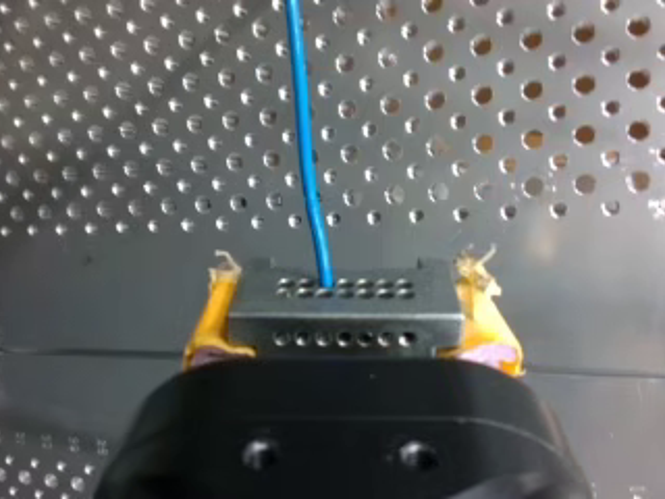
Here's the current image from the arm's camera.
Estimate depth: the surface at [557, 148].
279 millimetres.
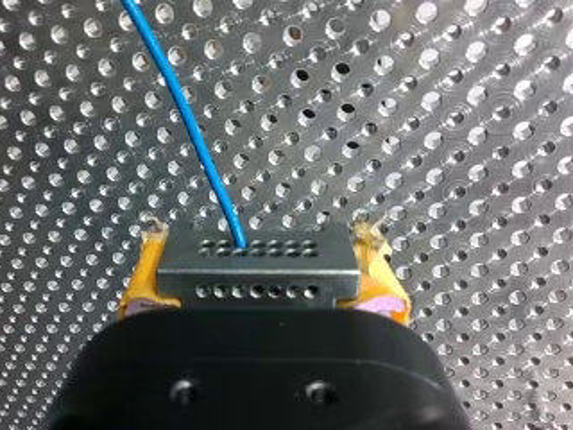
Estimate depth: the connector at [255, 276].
108 millimetres.
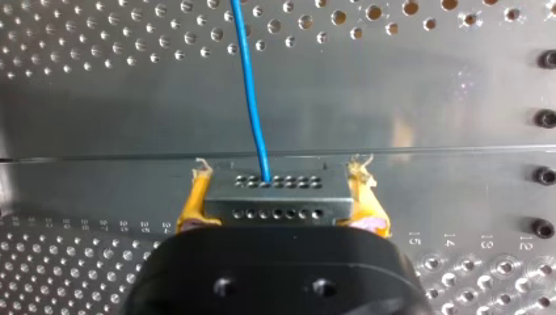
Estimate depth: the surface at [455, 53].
224 millimetres.
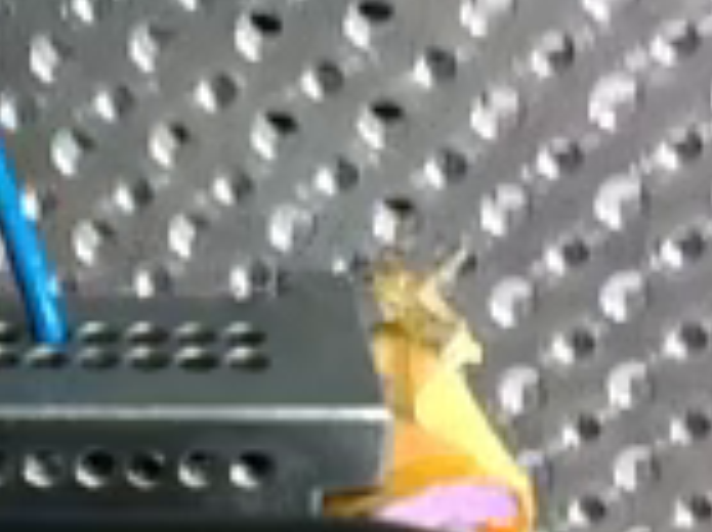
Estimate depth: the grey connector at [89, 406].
107 millimetres.
